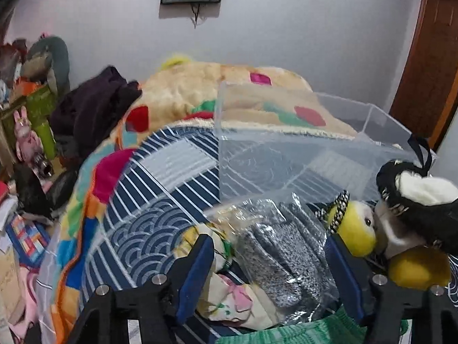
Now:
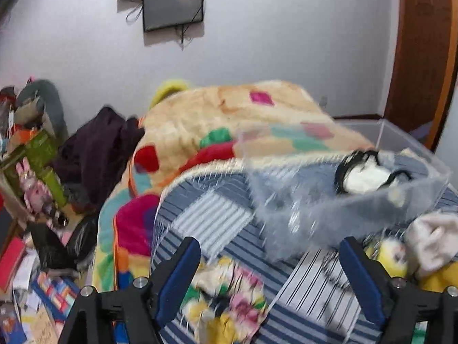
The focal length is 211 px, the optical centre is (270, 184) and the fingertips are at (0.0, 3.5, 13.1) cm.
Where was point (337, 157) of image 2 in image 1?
[320, 133]
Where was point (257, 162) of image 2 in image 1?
[240, 123]
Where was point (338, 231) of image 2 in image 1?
[299, 189]
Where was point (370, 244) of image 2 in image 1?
[335, 206]
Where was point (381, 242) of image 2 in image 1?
[348, 202]
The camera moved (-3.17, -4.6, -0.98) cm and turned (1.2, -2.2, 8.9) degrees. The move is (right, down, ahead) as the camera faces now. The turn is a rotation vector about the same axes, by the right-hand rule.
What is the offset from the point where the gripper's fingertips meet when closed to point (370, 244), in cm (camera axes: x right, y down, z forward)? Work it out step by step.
Match in image 1: (335, 206)
Lens distortion: too large to triangulate
Estimated depth ≈ 17.2 cm
Right of the camera ≈ 9.2 cm
Down from the camera ≈ 5.5 cm
Offset = (right, down, depth) - fingertips = (9.2, 5.5, 17.2) - (0.0, 3.5, 13.1) = (9.2, 2.0, 4.1) cm
Is that point where the fingertips would close? no
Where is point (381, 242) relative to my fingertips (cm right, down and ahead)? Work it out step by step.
Match in image 1: (348, 202)
Lens distortion: too large to triangulate
Estimated depth ≈ 16.8 cm
Right of the camera ≈ 10.2 cm
Down from the camera ≈ 5.3 cm
Offset = (right, down, depth) - fingertips = (10.2, 5.3, 16.8) - (0.0, 3.5, 13.1) = (10.2, 1.8, 3.7) cm
Is that point where the fingertips would close? no
